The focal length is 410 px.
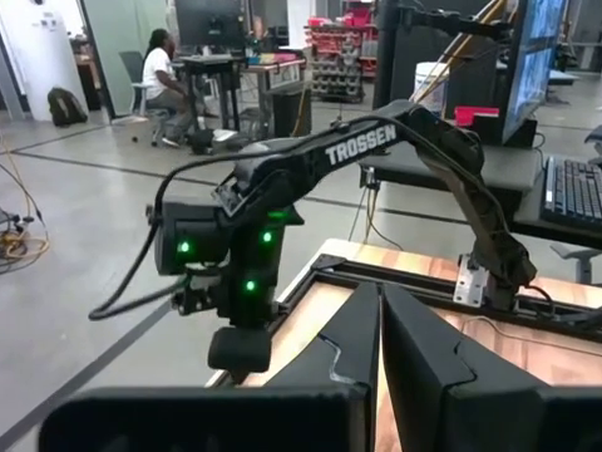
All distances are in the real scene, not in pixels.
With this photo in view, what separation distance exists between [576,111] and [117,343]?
15.937 ft

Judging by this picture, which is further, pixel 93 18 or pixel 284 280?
pixel 93 18

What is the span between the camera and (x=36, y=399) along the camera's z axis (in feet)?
5.585

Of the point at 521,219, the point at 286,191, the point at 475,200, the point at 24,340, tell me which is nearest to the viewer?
the point at 286,191

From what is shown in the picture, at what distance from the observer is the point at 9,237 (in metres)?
2.807

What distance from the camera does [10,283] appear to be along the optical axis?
2457 millimetres

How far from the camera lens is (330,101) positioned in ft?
15.948

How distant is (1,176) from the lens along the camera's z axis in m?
3.818

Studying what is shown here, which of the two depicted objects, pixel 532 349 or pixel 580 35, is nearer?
pixel 532 349

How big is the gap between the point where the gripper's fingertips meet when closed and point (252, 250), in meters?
0.341

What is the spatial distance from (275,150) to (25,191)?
343.8cm

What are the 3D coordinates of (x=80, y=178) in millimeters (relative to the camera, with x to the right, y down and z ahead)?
(-1971, -424, 3867)

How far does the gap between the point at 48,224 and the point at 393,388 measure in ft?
11.488

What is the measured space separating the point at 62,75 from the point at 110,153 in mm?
1473

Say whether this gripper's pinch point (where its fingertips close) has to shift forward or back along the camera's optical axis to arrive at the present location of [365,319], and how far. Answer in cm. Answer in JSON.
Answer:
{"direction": "back", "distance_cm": 2.7}

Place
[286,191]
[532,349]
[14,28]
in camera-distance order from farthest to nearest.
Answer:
[14,28] > [532,349] > [286,191]

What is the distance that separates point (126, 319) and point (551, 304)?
196.6cm

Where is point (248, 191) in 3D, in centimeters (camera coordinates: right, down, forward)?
(-5.1, -3.5, 42.0)

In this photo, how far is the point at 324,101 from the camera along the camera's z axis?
4.880m

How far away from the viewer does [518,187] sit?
3.086 feet

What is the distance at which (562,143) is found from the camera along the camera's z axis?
3351 mm

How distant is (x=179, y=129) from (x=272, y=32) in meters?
1.648

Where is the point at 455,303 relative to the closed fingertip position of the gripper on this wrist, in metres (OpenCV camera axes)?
(0.268, 0.124, 0.624)

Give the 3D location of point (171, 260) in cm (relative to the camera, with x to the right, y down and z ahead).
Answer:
(-12.6, 3.4, 41.3)

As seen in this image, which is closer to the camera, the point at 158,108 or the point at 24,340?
the point at 24,340

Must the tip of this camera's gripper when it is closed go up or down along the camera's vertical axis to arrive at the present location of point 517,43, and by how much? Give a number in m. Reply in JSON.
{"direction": "up", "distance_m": 0.387}

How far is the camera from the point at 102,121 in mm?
5629
